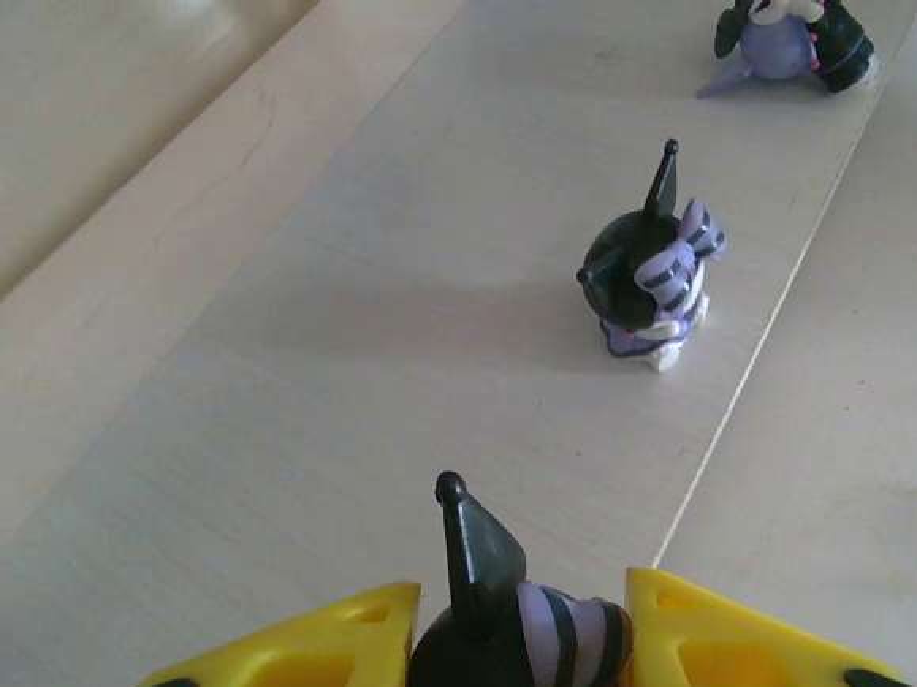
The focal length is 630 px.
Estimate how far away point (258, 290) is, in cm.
25.0
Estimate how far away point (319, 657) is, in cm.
7.2
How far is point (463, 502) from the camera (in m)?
0.084
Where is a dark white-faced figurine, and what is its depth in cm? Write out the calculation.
Location: (786, 38)
Opposite edges: (715, 49), (871, 43)
Size in the image = √((871 - 715)² + (49 - 43)²) = 156 px
Physical size ≈ 5.5 cm
Distance from the camera = focal length × physical size / size in the image = 630 × 5.5 / 156 = 22.2 cm
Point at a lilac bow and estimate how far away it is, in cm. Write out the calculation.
Location: (575, 640)
Opposite edges: (532, 671), (621, 671)
Size in the image = 621 - 532 = 89 px
Physical size ≈ 1.1 cm
Distance from the camera = focal length × physical size / size in the image = 630 × 1.1 / 89 = 7.8 cm
